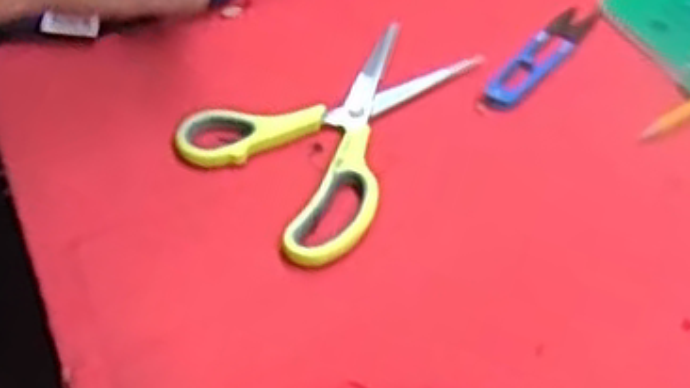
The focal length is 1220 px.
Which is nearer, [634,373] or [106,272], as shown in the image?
[634,373]

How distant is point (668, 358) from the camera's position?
55.5cm

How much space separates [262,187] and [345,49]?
4.50 inches

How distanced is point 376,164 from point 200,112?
107mm

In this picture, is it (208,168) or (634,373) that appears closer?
(634,373)

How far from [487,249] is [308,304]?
0.307 feet

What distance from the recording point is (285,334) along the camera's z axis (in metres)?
0.570

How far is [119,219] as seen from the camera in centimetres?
62.8

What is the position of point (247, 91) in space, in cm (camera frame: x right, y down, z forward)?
(-5.5, -5.8, 68.9)

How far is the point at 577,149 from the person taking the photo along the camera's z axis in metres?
0.648

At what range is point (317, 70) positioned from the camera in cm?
69.5

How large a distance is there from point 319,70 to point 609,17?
176 millimetres

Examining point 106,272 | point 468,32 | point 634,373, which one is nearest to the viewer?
point 634,373

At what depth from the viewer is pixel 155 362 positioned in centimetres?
56.6

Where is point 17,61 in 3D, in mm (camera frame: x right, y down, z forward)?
(-190, -77, 710)

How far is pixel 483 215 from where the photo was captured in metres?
0.617

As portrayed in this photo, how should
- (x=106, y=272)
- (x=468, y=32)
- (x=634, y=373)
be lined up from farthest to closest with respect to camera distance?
(x=468, y=32)
(x=106, y=272)
(x=634, y=373)

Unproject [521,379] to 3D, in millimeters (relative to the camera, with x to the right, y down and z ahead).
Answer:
(79, 83, 546)

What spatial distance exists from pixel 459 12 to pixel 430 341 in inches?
9.59

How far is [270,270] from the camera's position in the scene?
0.598m

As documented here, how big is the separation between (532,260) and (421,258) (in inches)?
2.15

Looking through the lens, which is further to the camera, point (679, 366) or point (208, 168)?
point (208, 168)

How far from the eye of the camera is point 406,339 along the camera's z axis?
561 mm
